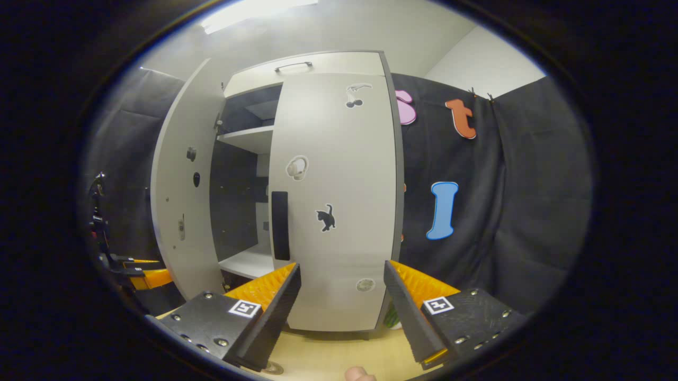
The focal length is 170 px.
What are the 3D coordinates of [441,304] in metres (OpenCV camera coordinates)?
(0.056, 0.068, 0.062)

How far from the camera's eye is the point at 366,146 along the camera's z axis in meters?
0.336

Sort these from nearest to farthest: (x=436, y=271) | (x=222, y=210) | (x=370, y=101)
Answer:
(x=370, y=101)
(x=222, y=210)
(x=436, y=271)

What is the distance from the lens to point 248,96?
1.260 feet

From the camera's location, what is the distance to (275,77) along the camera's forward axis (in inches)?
13.80

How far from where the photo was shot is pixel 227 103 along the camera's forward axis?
0.369 metres

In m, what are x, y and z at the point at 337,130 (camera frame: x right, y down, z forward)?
(-0.005, -0.154, 0.337)

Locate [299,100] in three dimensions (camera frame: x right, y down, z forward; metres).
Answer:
(-0.097, -0.255, 0.340)

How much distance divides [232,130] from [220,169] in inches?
5.86

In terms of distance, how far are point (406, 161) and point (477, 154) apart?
16.95 inches

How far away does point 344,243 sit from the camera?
0.340 meters

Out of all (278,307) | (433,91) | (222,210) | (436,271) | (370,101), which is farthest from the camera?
(436,271)

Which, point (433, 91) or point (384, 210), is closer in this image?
point (384, 210)

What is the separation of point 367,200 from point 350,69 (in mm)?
396

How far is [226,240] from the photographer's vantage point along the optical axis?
0.453m

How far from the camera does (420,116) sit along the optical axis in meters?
0.678

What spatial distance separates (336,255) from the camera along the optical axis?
1.120 feet

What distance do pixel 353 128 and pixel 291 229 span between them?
275 mm

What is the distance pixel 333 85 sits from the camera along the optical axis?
1.103ft

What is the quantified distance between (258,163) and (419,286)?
2.290 feet

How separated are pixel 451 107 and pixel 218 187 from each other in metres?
1.098

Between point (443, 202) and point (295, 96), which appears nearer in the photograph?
point (295, 96)
